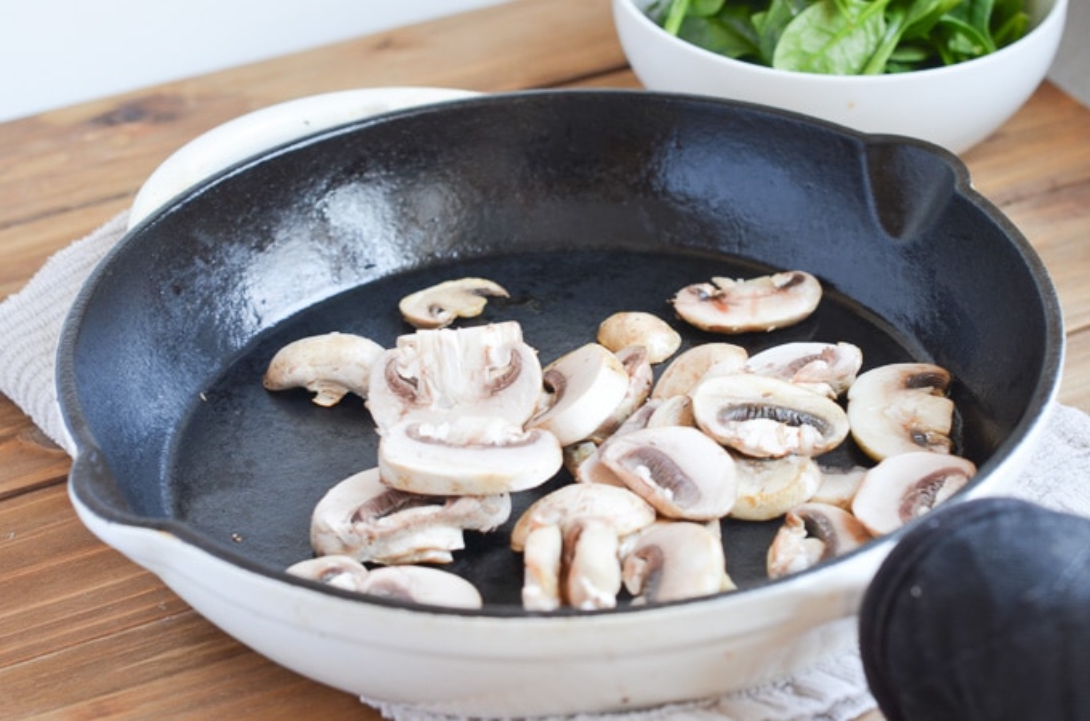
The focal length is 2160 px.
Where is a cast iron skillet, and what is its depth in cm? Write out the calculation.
Position in the image: (557, 268)
Edge pixels: (60, 356), (1005, 220)
Apparent span = √((1005 − 60)² + (356 − 220)²) = 955 px
Actual span ≈ 27.0 cm
Distance = focal length × actual span ÷ apparent span = 2160 × 27.0 ÷ 955 = 61.1 cm
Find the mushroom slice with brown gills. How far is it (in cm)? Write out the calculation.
Position in the image: (398, 521)
Edge pixels: (311, 523), (508, 516)
Apparent span = √((508 − 311)² + (523 − 516)²) = 197 px
Actual span ≈ 4.6 cm
Distance = focal length × actual span ÷ apparent span = 2160 × 4.6 ÷ 197 = 50.4 cm
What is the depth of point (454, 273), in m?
0.631
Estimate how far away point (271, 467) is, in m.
0.552
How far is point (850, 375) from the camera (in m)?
0.559
